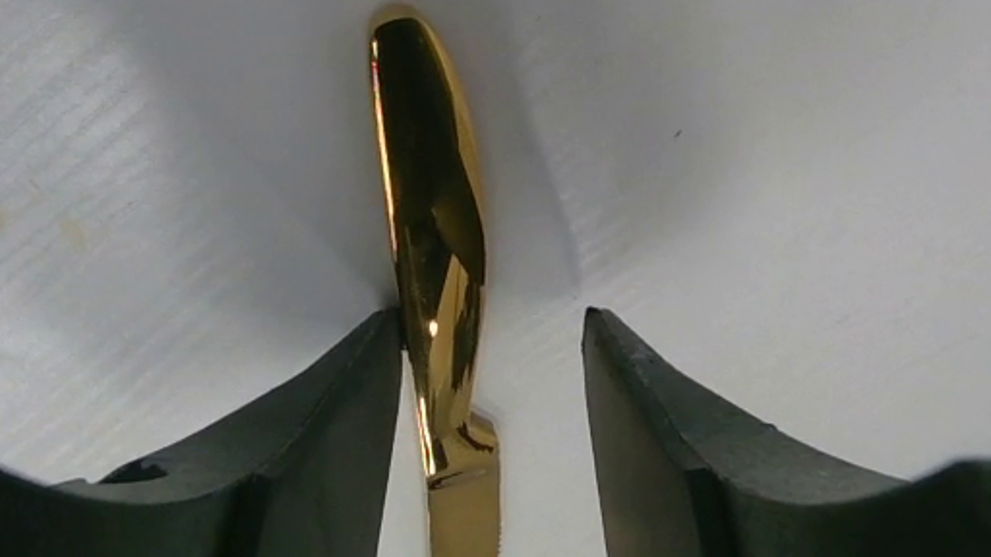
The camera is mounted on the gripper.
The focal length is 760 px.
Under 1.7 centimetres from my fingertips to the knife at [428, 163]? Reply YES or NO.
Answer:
NO.
